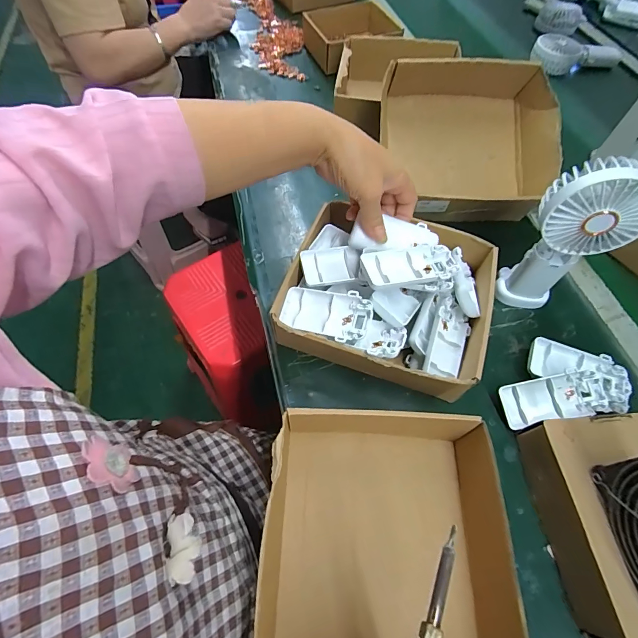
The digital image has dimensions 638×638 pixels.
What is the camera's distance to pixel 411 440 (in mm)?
363

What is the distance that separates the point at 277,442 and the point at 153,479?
0.305ft

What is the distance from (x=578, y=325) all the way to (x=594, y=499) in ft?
0.714

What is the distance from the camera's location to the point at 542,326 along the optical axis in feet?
1.433

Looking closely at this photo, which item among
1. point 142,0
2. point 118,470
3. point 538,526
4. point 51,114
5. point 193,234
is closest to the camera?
point 118,470

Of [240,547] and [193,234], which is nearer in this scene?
[240,547]

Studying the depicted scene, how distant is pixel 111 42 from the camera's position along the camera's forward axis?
2.273 feet

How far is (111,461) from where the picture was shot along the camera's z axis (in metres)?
0.220

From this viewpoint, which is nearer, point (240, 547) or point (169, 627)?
point (169, 627)

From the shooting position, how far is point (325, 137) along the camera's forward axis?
0.308m

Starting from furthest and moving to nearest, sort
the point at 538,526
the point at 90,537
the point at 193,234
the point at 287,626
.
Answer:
1. the point at 193,234
2. the point at 538,526
3. the point at 287,626
4. the point at 90,537

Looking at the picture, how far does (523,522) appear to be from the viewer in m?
0.334

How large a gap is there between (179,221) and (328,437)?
105.2 centimetres

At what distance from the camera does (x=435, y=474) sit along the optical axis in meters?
0.357

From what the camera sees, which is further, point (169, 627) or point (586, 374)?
point (586, 374)

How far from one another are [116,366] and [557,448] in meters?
1.190

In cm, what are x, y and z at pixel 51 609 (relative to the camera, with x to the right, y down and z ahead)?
(-13.1, 14.2, 17.5)

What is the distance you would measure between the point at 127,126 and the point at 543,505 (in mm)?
480

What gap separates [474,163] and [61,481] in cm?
59.0

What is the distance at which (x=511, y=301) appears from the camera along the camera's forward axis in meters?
0.445

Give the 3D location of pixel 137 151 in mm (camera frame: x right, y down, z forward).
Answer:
(-141, -130, 279)

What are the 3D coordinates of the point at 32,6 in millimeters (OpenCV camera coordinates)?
(-543, -594, 679)

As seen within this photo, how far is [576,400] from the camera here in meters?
0.369
